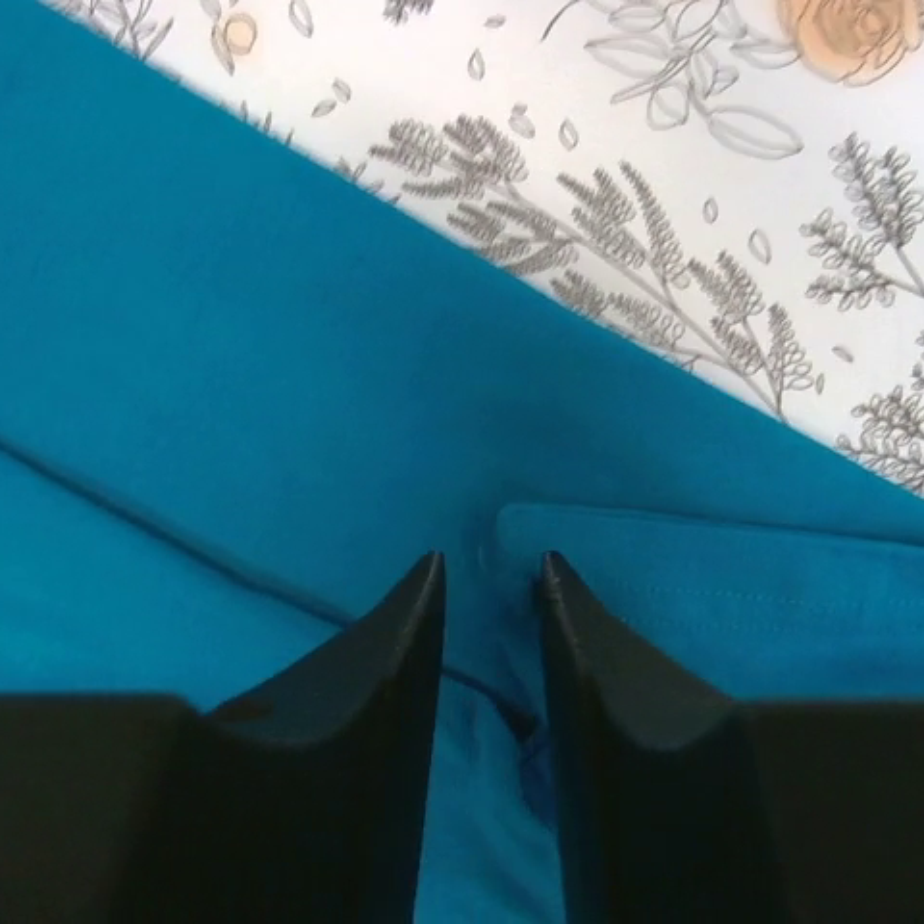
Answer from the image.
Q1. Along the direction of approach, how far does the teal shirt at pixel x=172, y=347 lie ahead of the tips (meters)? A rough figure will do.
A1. Roughly 0.05 m ahead of the tips.

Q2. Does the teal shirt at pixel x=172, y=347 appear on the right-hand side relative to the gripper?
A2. Nope

